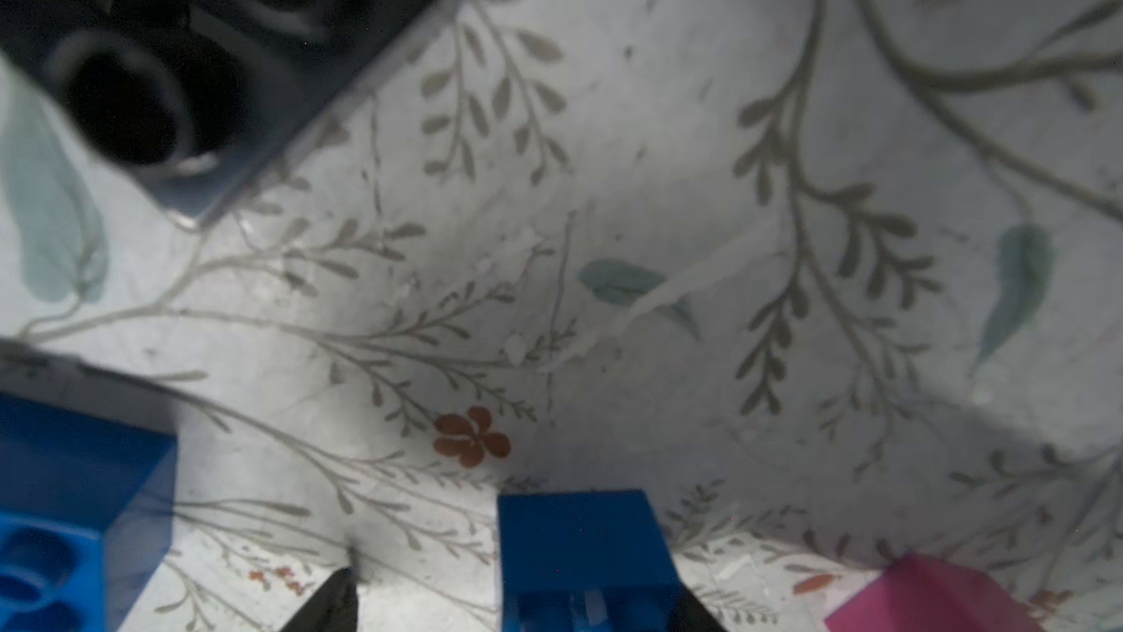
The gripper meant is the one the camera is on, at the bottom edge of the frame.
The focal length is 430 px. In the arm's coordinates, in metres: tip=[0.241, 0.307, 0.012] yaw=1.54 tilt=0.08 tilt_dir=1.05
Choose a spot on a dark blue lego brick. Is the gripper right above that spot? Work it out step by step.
Dark blue lego brick: pixel (583, 550)
Spot straight below the gripper: (512, 592)
Gap right in the image ≈ 0.012 m
Gap up in the image ≈ 0.023 m
Image right, in the arm's axes = (cos(yaw), sin(yaw)) = (cos(1.54), sin(1.54)) = (0.031, 1.000)
Image up, in the arm's axes = (-sin(yaw), cos(yaw)) = (-1.000, 0.031)
Move = gap right * image right + gap up * image up = 0.012 * (0.031, 1.000) + 0.023 * (-1.000, 0.031) = (-0.023, 0.013) m
New position = tip + move = (0.241, 0.307) + (-0.023, 0.013) = (0.218, 0.320) m
Distance to move = sqrt((-0.023)^2 + 0.013^2) = 0.026 m
Lined up (within 0.02 m)? 0.026 >= 0.02, so no
